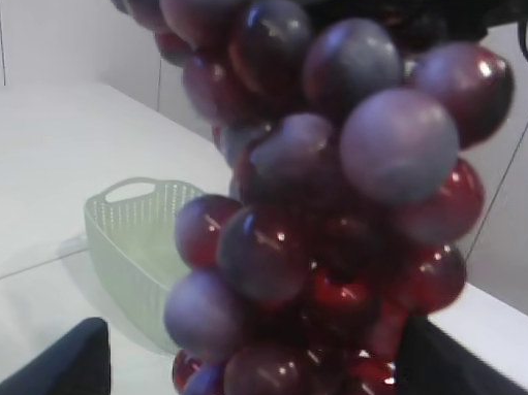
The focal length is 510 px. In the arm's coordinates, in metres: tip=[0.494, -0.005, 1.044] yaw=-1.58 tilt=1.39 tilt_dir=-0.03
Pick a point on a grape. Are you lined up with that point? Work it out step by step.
Grape: at (400, 140)
Where the gripper would land if it went straight down: (254, 367)
Gap right in the image: about 0.017 m
Gap up in the image: about 0.005 m
Image right, in the arm's axes = (cos(yaw), sin(yaw)) = (cos(-1.58), sin(-1.58)) = (-0.009, -1.000)
Image up, in the arm's axes = (-sin(yaw), cos(yaw)) = (1.000, -0.009)
Move = gap right * image right + gap up * image up = 0.017 * (-0.009, -1.000) + 0.005 * (1.000, -0.009) = (0.005, -0.017) m
New position = tip + move = (0.494, -0.005) + (0.005, -0.017) = (0.499, -0.022) m
Distance to move = sqrt(0.005^2 + (-0.017)^2) = 0.018 m
Lined up (within 0.02 m)? 0.018 < 0.02, so yes
